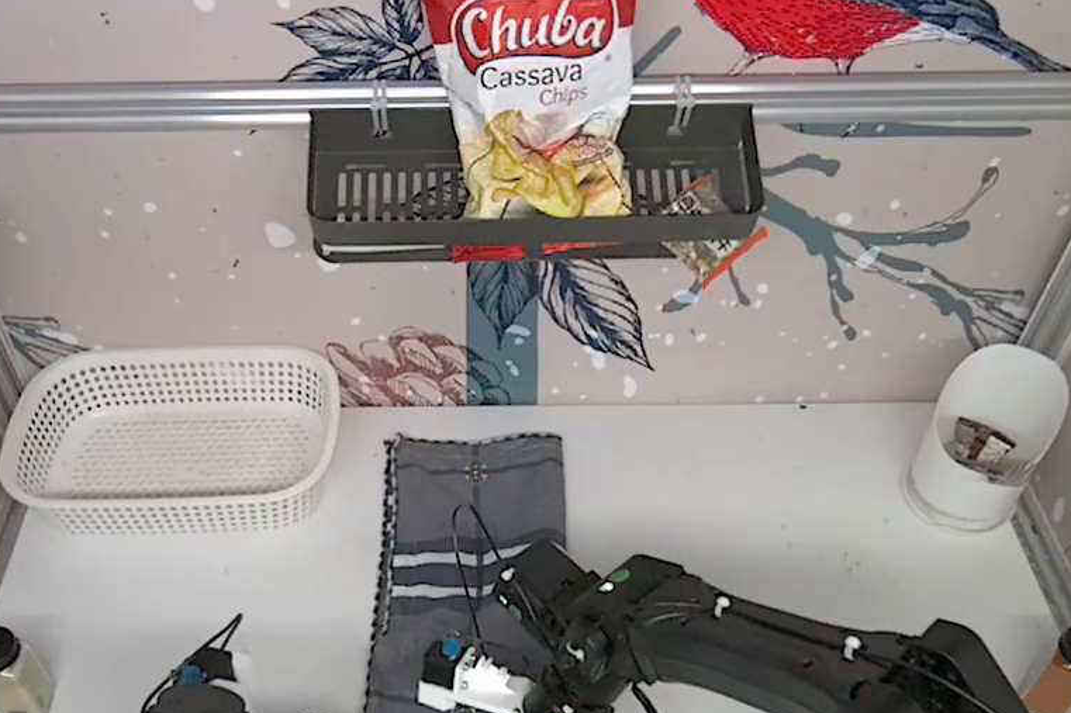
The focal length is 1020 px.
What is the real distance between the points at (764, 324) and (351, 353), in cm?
49.0
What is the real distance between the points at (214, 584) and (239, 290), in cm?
33.2
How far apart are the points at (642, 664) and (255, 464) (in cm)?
65.5
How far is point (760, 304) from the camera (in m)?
1.184
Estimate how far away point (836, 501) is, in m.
1.160
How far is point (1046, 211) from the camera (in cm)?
109.8
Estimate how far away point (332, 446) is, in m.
1.100
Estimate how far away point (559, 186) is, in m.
0.882
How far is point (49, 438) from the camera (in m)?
1.189
